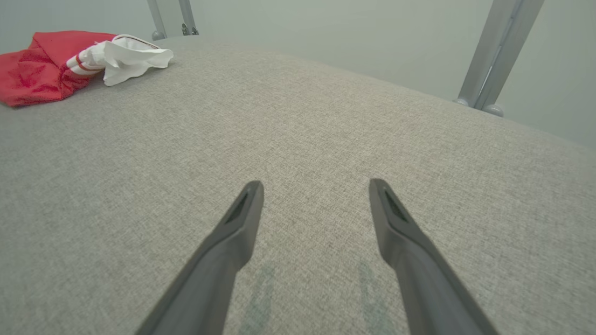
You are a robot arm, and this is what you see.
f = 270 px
(1) point (540,249) or point (521,25) nearer to camera
Solution: point (540,249)
(2) Does point (591,46) lie beyond 800mm of the camera?
Solution: no
(3) Distance of point (353,107) from the lens? Use millimeters.
Solution: 257
